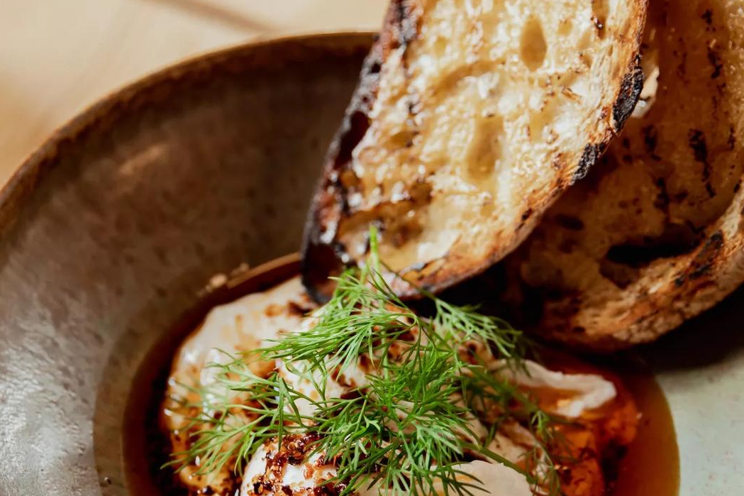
- If I'm looking through this camera, how far away is the fresh dill garnish?
[a] 57.9 cm
[b] 41.1 cm
[c] 81.5 cm
[d] 29.2 cm
- [b]
